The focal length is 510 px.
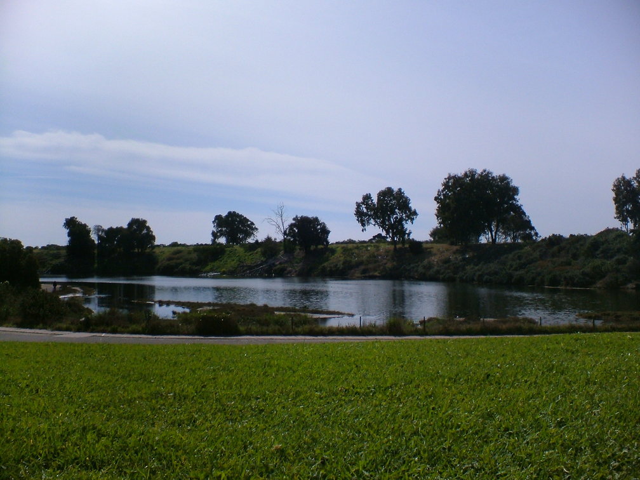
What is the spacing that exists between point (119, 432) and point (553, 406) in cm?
533

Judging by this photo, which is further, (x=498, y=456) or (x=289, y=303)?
(x=289, y=303)

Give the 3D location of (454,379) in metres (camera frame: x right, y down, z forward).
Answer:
(2.13, 2.20, 8.02)

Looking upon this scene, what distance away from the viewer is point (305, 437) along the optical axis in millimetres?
5625

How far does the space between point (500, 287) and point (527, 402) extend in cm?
6129

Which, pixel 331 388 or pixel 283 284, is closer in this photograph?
pixel 331 388

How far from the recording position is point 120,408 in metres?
6.55

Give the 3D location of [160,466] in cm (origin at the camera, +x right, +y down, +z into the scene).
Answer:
(-157, 223, 500)

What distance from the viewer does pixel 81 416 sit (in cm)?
619

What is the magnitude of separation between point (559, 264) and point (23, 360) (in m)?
71.0

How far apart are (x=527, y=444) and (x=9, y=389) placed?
277 inches

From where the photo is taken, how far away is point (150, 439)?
18.1 feet

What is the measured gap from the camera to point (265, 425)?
602 cm

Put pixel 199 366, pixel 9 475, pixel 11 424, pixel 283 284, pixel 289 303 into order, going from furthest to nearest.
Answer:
1. pixel 283 284
2. pixel 289 303
3. pixel 199 366
4. pixel 11 424
5. pixel 9 475

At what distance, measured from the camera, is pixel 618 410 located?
636 centimetres

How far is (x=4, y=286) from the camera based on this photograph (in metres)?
33.0

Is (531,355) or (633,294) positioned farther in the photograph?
(633,294)

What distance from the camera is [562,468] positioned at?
5023 mm

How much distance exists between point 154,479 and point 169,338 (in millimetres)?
17186

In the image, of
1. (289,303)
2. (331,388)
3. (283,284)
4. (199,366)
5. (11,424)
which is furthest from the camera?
(283,284)

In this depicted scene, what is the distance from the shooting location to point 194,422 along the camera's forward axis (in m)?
6.12

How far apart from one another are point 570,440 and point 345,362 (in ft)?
15.5

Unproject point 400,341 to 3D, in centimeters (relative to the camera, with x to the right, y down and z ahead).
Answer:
(246, 310, 1556)
